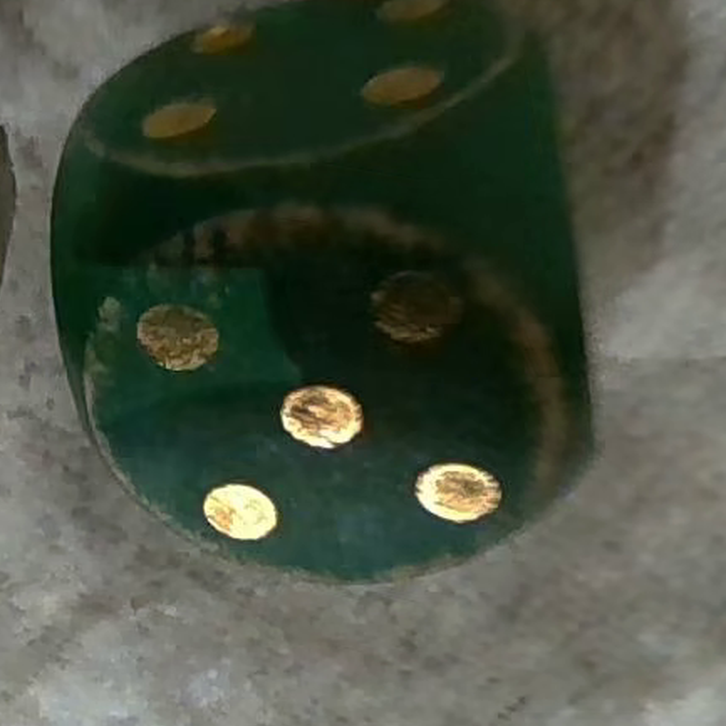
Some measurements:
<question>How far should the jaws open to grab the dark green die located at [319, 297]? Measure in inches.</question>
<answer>roughly 2.0 in</answer>
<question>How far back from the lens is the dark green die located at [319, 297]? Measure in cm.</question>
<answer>roughly 9.6 cm</answer>
